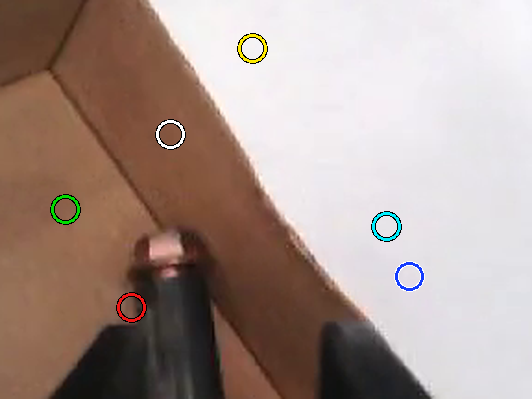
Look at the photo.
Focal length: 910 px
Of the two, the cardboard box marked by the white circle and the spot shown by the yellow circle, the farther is the spot shown by the yellow circle.
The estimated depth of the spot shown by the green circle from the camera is 21.6cm.
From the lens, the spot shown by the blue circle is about 26.3cm away.
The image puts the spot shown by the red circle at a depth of 21.6cm.
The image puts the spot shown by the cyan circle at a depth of 26.5cm.
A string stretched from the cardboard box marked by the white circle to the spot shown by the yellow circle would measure 6.9cm.
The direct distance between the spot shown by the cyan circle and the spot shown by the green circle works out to 9.6cm.
